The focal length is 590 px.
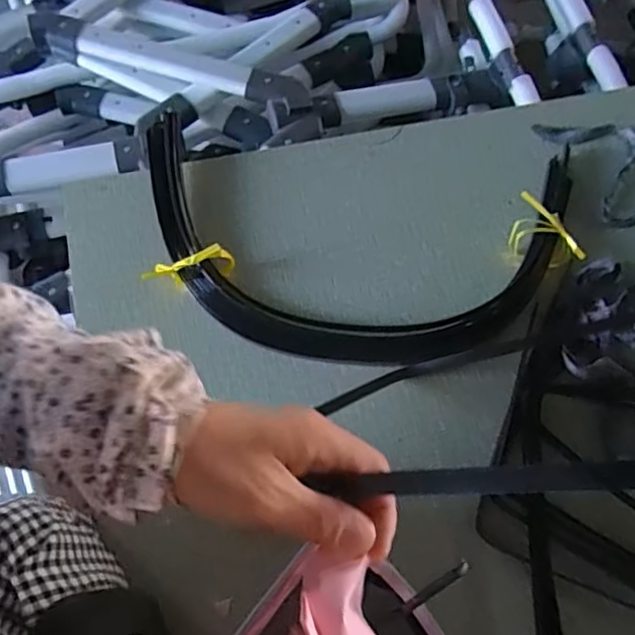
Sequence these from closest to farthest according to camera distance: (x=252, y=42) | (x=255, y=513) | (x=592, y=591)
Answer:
1. (x=255, y=513)
2. (x=592, y=591)
3. (x=252, y=42)

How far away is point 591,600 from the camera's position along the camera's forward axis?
20.40 inches

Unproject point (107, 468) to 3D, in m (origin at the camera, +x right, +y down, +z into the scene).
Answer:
(-0.094, 0.068, 0.267)

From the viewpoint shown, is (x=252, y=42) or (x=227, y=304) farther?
(x=252, y=42)

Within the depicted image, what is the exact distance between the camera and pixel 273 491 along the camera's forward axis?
0.872 feet

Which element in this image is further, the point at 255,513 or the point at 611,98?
the point at 611,98

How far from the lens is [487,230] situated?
2.181 ft

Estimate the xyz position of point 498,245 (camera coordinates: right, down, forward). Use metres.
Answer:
(0.200, -0.079, 0.655)

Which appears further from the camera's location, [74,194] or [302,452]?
[74,194]

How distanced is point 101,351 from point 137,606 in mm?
222

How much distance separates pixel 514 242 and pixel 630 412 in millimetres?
207

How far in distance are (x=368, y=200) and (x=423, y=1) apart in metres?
0.743

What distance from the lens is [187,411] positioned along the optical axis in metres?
0.277

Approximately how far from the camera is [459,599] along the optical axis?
53.8 cm

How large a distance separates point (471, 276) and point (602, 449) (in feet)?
0.701

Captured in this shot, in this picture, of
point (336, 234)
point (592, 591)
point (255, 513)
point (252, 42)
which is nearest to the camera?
point (255, 513)

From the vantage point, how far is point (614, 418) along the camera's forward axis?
576 millimetres

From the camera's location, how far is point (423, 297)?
631 millimetres

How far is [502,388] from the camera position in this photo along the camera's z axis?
59.5 centimetres

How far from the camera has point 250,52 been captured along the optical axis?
0.881 m

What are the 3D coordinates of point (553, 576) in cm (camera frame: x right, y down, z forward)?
(20.8, 22.8, 52.4)

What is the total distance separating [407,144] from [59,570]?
22.06 inches

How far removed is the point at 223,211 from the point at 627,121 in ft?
1.648
